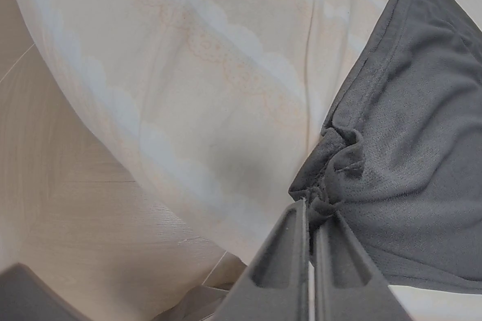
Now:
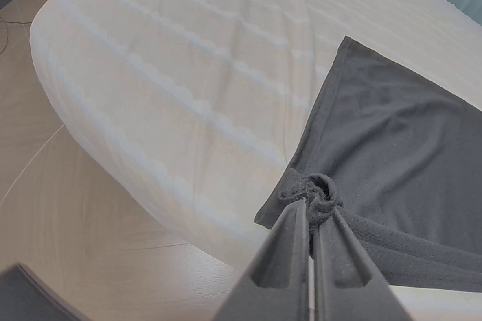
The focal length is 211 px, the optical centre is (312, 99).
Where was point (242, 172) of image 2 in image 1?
[229, 96]
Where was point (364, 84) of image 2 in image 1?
[412, 19]
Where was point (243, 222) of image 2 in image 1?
[218, 186]
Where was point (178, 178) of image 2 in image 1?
[120, 92]
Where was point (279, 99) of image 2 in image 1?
[304, 2]
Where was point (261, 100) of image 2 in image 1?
out of view
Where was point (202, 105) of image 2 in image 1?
out of view
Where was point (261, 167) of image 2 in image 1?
[263, 93]
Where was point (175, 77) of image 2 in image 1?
out of view
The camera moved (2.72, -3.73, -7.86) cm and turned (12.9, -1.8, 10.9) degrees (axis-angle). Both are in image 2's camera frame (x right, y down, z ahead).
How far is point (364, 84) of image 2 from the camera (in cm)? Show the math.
Match in image 1: (412, 19)
Lens distortion: too large to triangulate
Depth by eye ≈ 30.0 cm
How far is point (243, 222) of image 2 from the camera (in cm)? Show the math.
Match in image 1: (218, 186)
Lens distortion: too large to triangulate
Depth by eye ≈ 16.3 cm
